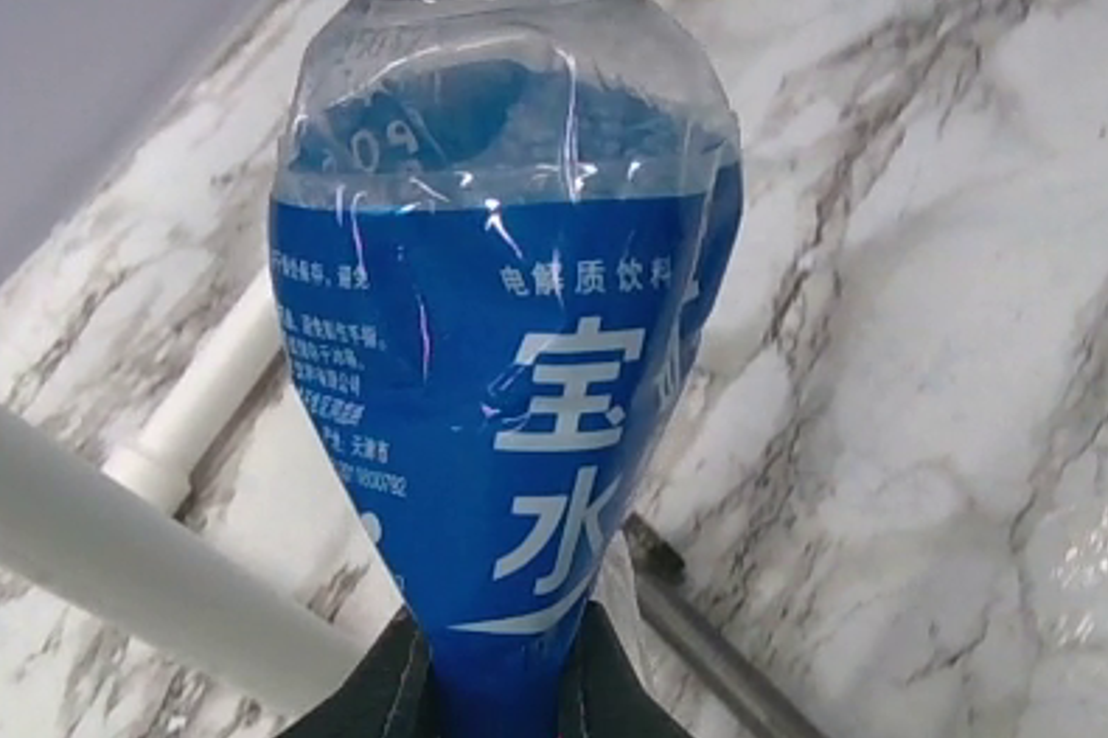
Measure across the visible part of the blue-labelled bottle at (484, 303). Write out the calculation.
Physical span ≈ 4.5 cm
Edge pixels: (272, 279), (701, 329)
Span in the image = √((701 - 272)² + (329 - 279)²) = 432 px
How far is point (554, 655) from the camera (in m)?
0.118
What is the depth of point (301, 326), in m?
0.113
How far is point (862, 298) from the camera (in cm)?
36.6
